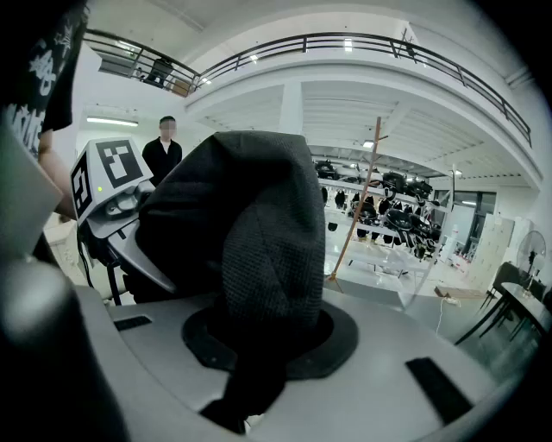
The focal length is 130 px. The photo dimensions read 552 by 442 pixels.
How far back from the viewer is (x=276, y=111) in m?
2.29

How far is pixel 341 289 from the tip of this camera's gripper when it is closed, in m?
1.61

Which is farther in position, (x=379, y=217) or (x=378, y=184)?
(x=379, y=217)

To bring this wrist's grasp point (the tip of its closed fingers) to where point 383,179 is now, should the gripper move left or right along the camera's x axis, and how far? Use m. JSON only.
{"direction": "right", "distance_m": 1.299}

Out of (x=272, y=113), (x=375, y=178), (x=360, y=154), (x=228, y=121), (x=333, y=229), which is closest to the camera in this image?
(x=375, y=178)

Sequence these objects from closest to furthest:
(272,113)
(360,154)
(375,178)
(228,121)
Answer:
(375,178) → (360,154) → (272,113) → (228,121)

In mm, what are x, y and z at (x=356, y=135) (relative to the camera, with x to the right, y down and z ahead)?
(1978, -2052, 2578)

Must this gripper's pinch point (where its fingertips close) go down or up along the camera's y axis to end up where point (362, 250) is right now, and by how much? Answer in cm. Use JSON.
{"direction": "down", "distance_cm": 39.7}

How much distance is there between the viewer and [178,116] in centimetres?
210.5

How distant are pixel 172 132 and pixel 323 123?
9.868ft

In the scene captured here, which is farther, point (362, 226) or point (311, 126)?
point (311, 126)

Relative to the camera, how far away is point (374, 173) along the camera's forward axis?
123.4 cm

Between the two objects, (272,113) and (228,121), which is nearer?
(272,113)

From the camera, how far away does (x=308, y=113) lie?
229.2 cm

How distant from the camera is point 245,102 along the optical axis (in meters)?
1.85

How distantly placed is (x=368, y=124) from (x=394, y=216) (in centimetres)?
222.1

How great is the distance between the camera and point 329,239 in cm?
190.9

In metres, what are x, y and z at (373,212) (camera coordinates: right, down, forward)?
(1.181, -0.072, 1.375)

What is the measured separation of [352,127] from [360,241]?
259.1 centimetres

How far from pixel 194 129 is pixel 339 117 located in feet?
11.85

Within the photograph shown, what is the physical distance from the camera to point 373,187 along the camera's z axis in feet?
3.96

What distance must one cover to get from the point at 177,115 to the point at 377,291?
15.770 ft

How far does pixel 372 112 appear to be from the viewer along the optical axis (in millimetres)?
1677

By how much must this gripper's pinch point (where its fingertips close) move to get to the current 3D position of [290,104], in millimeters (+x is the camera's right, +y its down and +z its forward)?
(180, -1449, 1175)

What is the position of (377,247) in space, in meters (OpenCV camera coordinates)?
(1.579, 0.446, 1.712)

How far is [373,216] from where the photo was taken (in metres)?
1.35

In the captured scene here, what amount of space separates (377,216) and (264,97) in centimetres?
251.4
